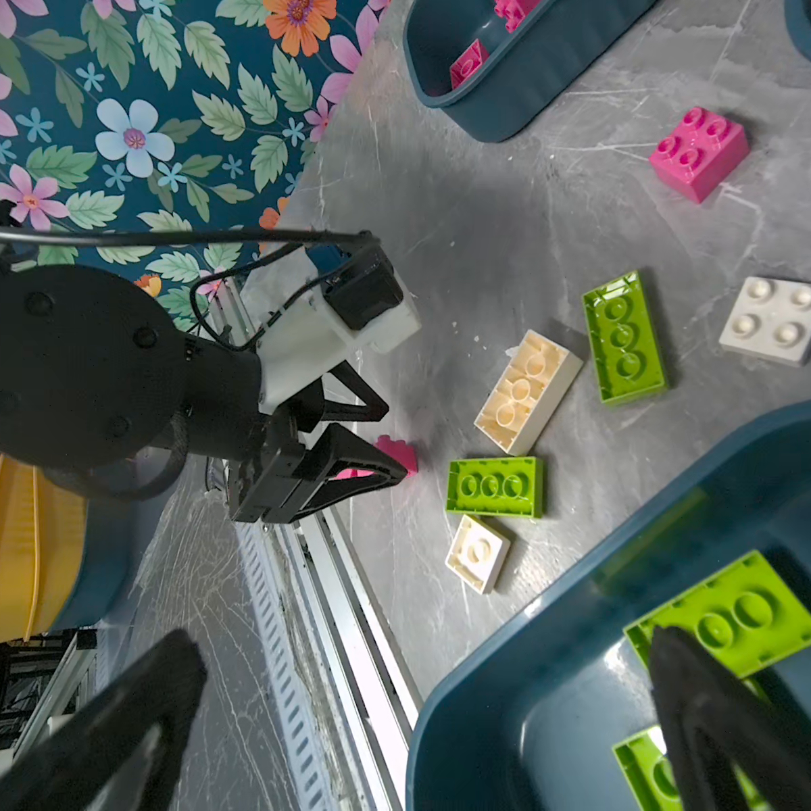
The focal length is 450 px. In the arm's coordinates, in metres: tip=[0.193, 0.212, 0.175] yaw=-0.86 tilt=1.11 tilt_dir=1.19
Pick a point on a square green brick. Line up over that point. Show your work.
Square green brick: at (743, 612)
Spot straight below the gripper: (661, 636)
Offset right in the picture: about 0.036 m
Offset up in the picture: about 0.008 m
Picture right, in the arm's axes = (cos(yaw), sin(yaw)) = (cos(-0.86), sin(-0.86)) = (0.652, -0.758)
Picture up, in the arm's axes = (-sin(yaw), cos(yaw)) = (0.758, 0.652)
Move = offset right * picture right + offset up * picture up = 0.036 * (0.652, -0.758) + 0.008 * (0.758, 0.652) = (0.030, -0.022) m
Target = tip + move = (0.193, 0.212) + (0.030, -0.022) = (0.223, 0.190) m
Length of the move = sqrt(0.030^2 + (-0.022)^2) = 0.037 m
Lined up before the move (within 0.02 m)? 0.037 >= 0.02, so no
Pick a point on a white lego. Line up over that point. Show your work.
White lego: at (779, 311)
Spot straight below the gripper: (661, 636)
Offset right in the picture: about 0.080 m
Offset up in the picture: about 0.119 m
Picture right, in the arm's axes = (cos(yaw), sin(yaw)) = (cos(-0.86), sin(-0.86)) = (0.652, -0.758)
Picture up, in the arm's axes = (-sin(yaw), cos(yaw)) = (0.758, 0.652)
Move = offset right * picture right + offset up * picture up = 0.080 * (0.652, -0.758) + 0.119 * (0.758, 0.652) = (0.142, 0.017) m
Target = tip + move = (0.193, 0.212) + (0.142, 0.017) = (0.335, 0.229) m
Length of the move = sqrt(0.142^2 + 0.017^2) = 0.143 m
Lined up before the move (within 0.02 m)? 0.143 >= 0.02, so no
